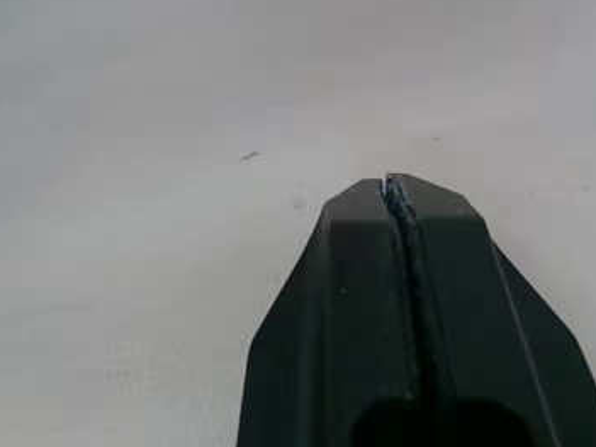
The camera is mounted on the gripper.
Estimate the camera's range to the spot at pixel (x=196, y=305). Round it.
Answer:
0.10 m
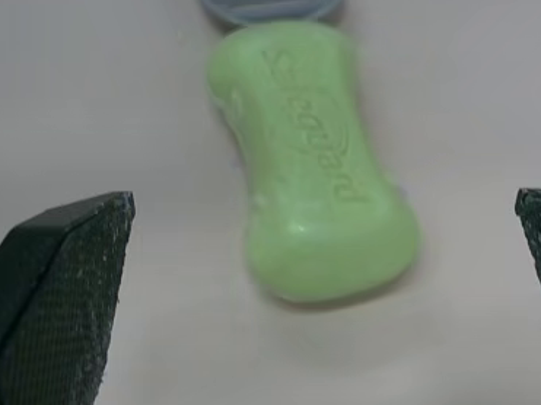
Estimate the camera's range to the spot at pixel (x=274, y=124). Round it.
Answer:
0.16 m
